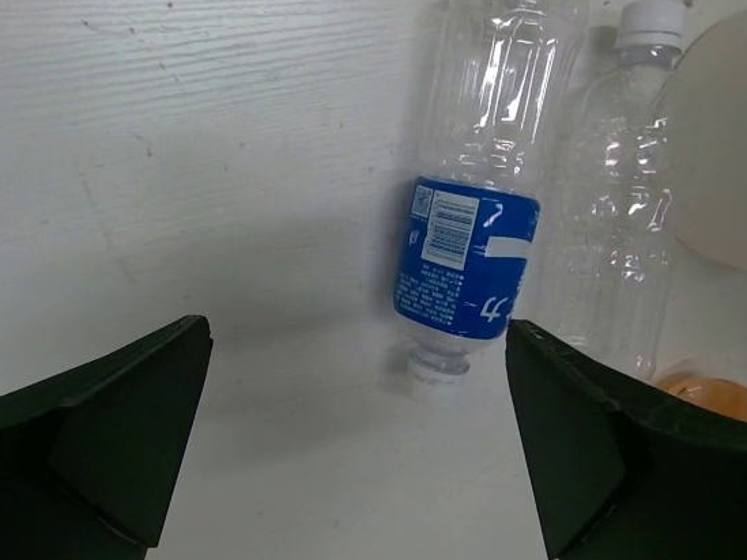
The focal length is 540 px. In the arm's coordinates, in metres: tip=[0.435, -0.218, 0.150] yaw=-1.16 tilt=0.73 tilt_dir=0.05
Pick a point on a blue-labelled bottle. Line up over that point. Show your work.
Blue-labelled bottle: at (474, 258)
Spot straight below the gripper: (287, 248)
Gap right in the picture ≈ 0.076 m
Gap up in the picture ≈ 0.001 m
Picture right, in the arm's axes = (cos(yaw), sin(yaw)) = (cos(-1.16), sin(-1.16)) = (0.399, -0.917)
Picture up, in the arm's axes = (-sin(yaw), cos(yaw)) = (0.917, 0.399)
Move = gap right × picture right + gap up × picture up = 0.076 × (0.399, -0.917) + 0.001 × (0.917, 0.399) = (0.031, -0.069) m
New position = tip + move = (0.435, -0.218) + (0.031, -0.069) = (0.466, -0.287) m
Distance to move = √(0.031² + (-0.069)²) = 0.076 m
Lined up before the move (within 0.02 m)? 0.076 ≥ 0.02, so no
